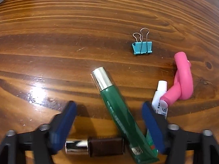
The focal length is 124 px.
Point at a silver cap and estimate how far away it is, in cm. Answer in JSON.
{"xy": [102, 79], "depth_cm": 12.7}
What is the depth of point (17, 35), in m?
0.146
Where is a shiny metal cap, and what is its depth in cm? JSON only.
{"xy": [77, 146], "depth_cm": 10.1}
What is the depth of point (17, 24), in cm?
15.2
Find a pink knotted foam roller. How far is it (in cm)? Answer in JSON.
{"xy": [183, 80], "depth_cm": 12.2}
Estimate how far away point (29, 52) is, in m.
0.141
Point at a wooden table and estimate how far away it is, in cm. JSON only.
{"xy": [71, 26], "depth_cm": 16.2}
